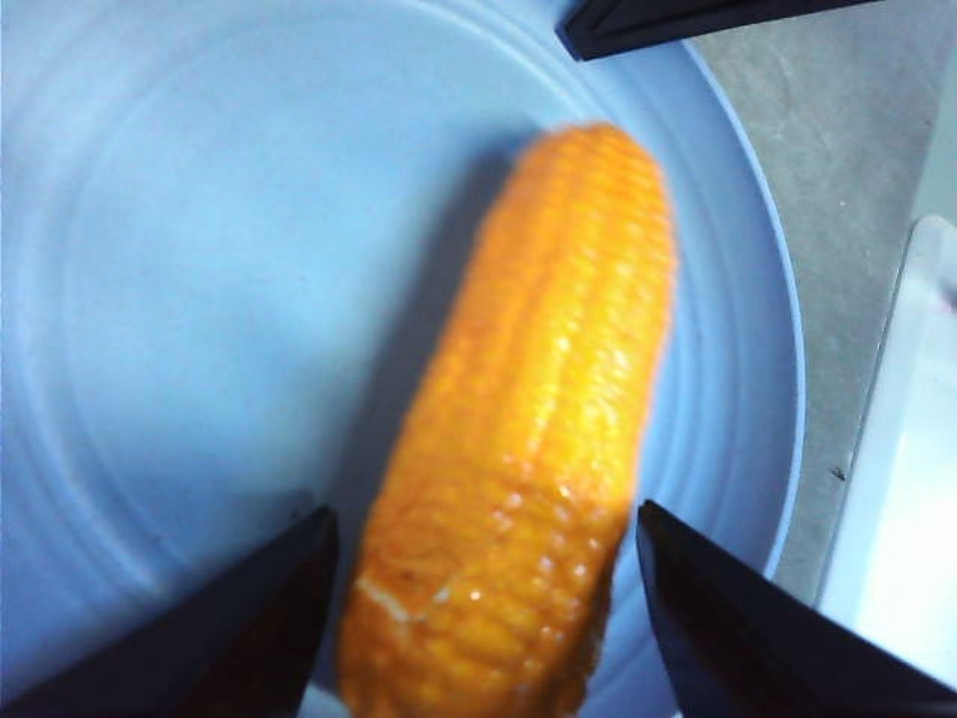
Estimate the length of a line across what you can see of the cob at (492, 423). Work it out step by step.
Actual span ≈ 4.5 cm
Endpoints: (410, 405), (638, 456)
Span in the image = √((638 - 410)² + (456 - 405)²) = 234 px
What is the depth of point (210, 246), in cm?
15.0
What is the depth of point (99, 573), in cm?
12.7
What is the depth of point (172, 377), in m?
0.141
